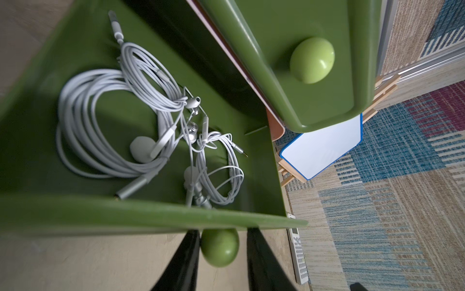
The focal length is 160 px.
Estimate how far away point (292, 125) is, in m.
0.16
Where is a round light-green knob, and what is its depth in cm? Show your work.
Position in the image: (312, 58)
Endpoints: (296, 47), (328, 72)
Apparent span = sqrt((328 - 296)^2 + (72 - 47)^2) = 41 px
Physical span: about 2.3 cm
Distance from the camera = focal length * physical span / apparent span = 160 * 2.3 / 41 = 9.0 cm
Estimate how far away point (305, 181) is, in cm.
52.1
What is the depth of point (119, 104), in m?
0.11
